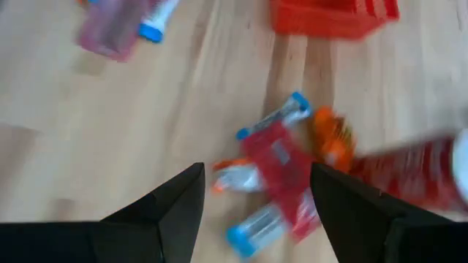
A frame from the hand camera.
If you pull the orange basket near (324, 18) toward the centre of the photo, on which side of it are you, right or left?
A. right
B. left

B

If this photo were flipped horizontally, which side would the orange basket near (324, 18) be on, right or left?
A. right
B. left

B

